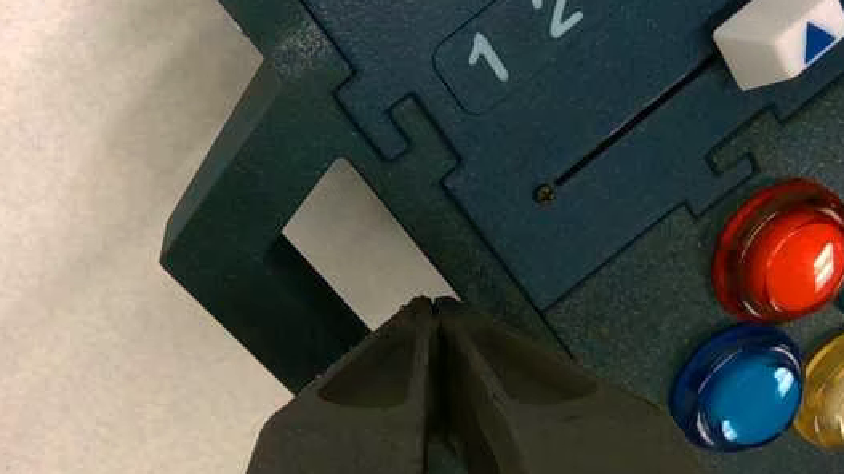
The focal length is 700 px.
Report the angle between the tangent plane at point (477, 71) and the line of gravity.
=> 89 degrees
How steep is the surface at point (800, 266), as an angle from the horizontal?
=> 10 degrees
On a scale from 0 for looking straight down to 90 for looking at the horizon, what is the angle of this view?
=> 26 degrees
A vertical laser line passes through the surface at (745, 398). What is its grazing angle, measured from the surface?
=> 78 degrees
